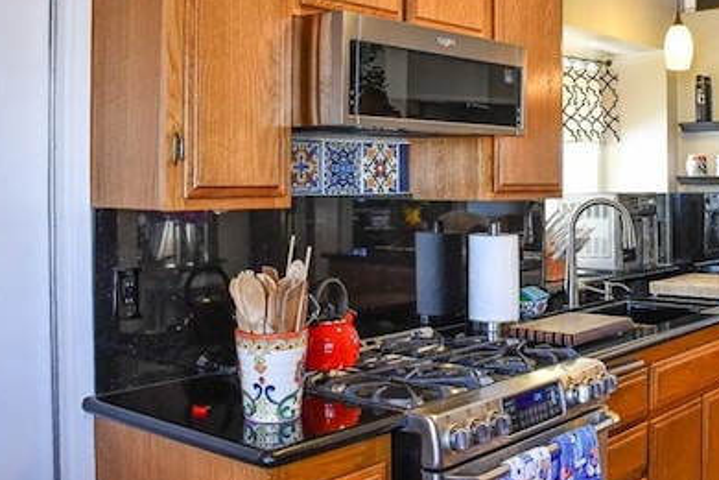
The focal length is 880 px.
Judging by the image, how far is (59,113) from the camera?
2146mm

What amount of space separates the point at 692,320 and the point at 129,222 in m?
1.95

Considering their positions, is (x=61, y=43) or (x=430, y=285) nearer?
(x=61, y=43)

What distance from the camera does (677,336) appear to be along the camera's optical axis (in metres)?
2.85

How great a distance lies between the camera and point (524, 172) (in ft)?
9.45

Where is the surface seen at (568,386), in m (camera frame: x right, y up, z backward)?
(0.54, -0.38, -2.25)

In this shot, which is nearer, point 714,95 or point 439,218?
point 439,218

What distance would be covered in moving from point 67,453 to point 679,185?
10.2ft

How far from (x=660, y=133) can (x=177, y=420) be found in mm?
2946

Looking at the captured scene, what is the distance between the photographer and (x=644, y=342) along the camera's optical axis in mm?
2683

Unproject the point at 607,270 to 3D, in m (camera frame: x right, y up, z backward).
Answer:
(1.11, -0.14, -3.87)

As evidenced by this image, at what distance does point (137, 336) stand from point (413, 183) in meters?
1.01

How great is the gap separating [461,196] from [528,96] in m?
0.41

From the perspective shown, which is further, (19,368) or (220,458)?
(19,368)

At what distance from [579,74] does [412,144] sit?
4.91 ft

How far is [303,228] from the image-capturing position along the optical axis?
8.23 ft

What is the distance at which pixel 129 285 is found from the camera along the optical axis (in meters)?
2.22

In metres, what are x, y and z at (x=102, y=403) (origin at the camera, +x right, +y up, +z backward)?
(-0.58, -0.37, -2.12)

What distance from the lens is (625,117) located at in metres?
4.20

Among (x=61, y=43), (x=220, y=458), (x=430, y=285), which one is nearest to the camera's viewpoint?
(x=220, y=458)

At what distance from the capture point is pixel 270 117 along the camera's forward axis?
211cm

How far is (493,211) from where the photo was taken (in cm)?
312

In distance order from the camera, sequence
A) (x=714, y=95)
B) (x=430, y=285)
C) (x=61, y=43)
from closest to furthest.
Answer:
(x=61, y=43), (x=430, y=285), (x=714, y=95)
